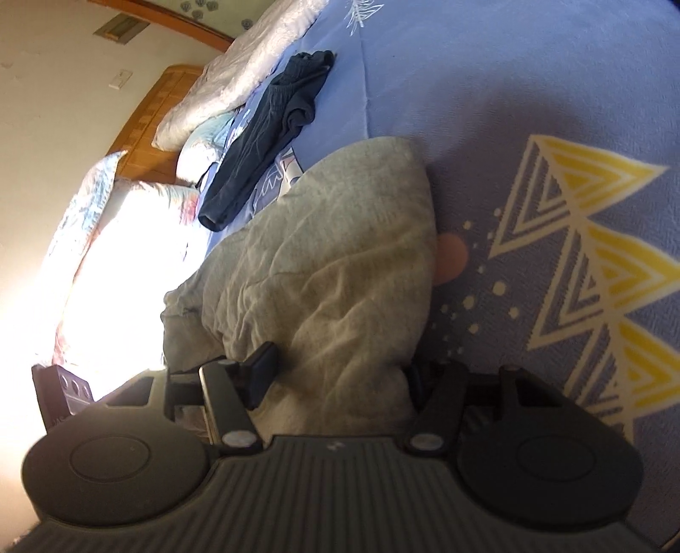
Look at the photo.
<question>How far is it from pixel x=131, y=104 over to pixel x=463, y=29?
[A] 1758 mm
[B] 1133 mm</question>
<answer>A</answer>
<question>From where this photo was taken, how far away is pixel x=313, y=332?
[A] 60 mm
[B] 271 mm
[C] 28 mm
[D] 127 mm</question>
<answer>D</answer>
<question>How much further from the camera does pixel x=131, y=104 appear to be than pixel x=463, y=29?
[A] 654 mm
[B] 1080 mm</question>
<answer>B</answer>
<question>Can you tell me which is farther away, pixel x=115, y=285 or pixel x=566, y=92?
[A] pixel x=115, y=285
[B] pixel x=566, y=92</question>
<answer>A</answer>
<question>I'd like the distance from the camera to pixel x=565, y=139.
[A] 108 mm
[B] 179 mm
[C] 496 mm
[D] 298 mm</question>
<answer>A</answer>
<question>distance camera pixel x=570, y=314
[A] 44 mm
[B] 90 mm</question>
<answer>B</answer>
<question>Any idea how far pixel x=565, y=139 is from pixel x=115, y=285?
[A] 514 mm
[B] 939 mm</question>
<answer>B</answer>
